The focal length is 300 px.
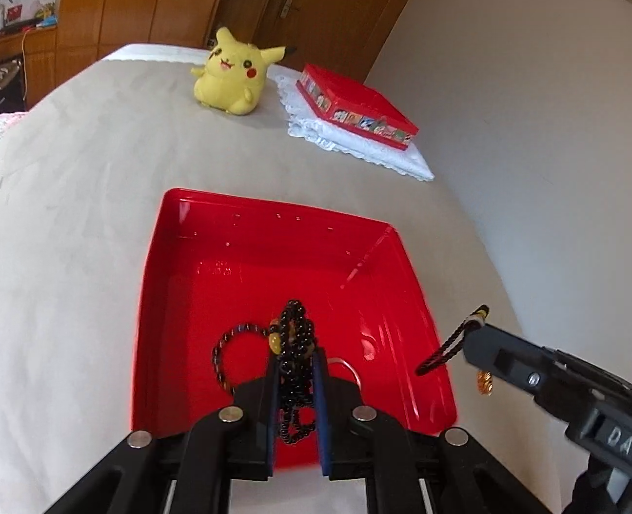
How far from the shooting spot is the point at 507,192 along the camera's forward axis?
105.3 cm

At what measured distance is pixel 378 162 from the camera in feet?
1.943

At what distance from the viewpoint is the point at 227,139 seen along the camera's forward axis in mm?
443

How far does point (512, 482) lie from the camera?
4.3 cm

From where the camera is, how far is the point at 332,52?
6.801 ft

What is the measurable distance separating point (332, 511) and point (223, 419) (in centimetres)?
20.2

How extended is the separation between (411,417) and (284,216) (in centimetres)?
24.3

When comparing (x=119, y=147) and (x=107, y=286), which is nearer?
(x=107, y=286)

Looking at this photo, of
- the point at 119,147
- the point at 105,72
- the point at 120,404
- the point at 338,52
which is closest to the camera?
the point at 120,404

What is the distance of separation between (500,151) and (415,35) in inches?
49.22

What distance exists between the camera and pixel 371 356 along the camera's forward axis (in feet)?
0.972

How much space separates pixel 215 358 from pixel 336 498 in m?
0.161

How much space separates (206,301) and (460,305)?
362 millimetres

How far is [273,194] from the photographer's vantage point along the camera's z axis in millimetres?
395

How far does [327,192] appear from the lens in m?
0.449

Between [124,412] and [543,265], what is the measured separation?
3.988 ft

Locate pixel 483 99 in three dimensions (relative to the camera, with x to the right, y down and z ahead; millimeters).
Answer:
(827, -779, 1149)

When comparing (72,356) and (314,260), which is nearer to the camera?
(72,356)

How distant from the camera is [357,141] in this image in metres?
0.557

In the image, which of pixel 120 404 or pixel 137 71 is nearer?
pixel 120 404

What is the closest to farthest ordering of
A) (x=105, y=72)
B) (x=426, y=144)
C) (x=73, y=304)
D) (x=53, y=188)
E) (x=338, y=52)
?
(x=73, y=304) → (x=53, y=188) → (x=105, y=72) → (x=426, y=144) → (x=338, y=52)

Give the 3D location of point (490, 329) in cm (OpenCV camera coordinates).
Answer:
(8.0, 3.1, 11.6)

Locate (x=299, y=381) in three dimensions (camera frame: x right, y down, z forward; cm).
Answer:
(-0.6, 4.7, 10.7)
